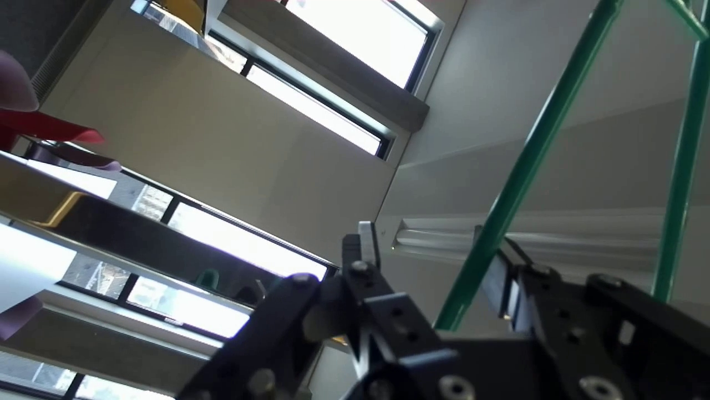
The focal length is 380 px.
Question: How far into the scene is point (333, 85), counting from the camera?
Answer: 3.64 metres

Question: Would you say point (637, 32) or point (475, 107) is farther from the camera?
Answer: Point (475, 107)

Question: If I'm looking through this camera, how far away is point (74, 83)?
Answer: 2.93 metres

